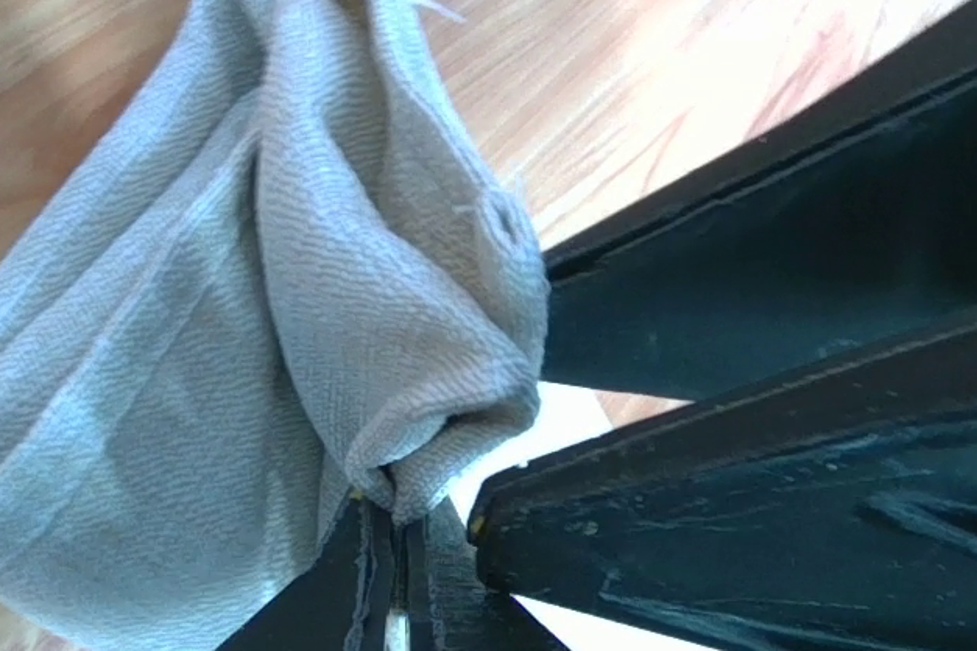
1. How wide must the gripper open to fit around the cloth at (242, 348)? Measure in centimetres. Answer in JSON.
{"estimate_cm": 8.3}
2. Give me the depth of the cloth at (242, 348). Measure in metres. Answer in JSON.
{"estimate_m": 0.129}
